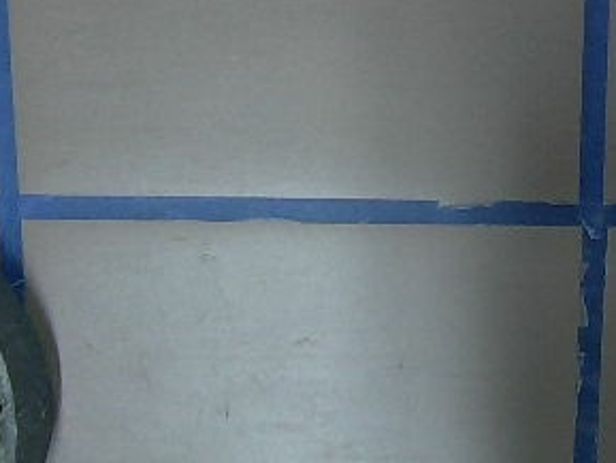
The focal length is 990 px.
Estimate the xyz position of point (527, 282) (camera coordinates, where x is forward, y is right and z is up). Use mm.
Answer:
(398, 90, -21)

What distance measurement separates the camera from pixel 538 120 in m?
0.388

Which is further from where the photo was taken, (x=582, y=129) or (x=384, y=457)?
(x=384, y=457)

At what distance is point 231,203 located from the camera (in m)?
0.411

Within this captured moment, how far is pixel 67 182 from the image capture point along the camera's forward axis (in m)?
0.421

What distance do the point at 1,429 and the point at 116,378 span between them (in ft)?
0.157

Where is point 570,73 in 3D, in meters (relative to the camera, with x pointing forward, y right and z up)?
(0.384, 0.104, 0.063)

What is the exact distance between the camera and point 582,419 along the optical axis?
403mm

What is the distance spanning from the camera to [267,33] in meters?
0.400

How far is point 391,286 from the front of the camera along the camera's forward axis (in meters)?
0.407

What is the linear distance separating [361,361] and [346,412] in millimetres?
23

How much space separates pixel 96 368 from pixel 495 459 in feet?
0.564

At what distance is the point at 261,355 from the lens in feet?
1.374

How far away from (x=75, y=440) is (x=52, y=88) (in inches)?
5.81

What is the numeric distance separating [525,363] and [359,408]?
2.85 inches

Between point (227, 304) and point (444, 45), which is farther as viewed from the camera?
point (227, 304)

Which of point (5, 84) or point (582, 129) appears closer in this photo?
point (582, 129)

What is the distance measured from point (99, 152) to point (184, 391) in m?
0.105

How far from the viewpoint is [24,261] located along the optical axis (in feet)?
1.405

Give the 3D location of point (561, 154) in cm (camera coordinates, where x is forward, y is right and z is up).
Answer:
(38.9, 10.2, 3.1)

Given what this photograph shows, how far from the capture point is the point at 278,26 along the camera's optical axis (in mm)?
399
